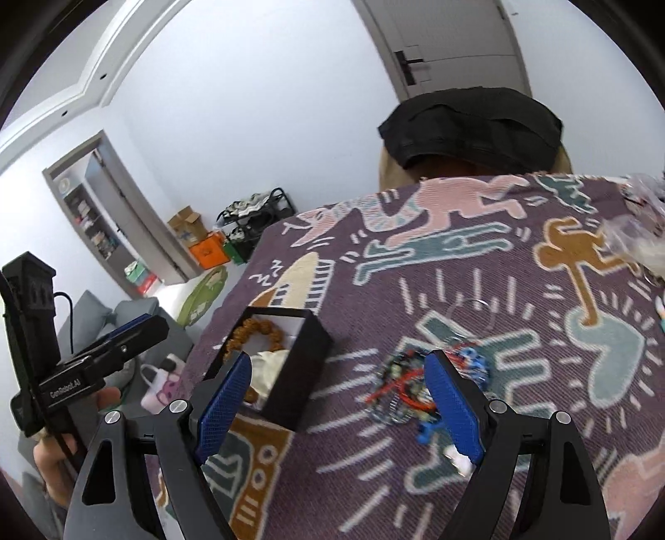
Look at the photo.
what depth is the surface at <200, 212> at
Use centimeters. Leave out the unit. 217.3
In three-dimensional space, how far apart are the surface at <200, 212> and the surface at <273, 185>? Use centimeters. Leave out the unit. 90.3
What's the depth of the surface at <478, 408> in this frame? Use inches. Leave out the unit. 2.8
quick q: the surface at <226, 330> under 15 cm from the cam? no
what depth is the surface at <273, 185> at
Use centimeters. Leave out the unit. 183.3
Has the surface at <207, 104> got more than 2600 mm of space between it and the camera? no
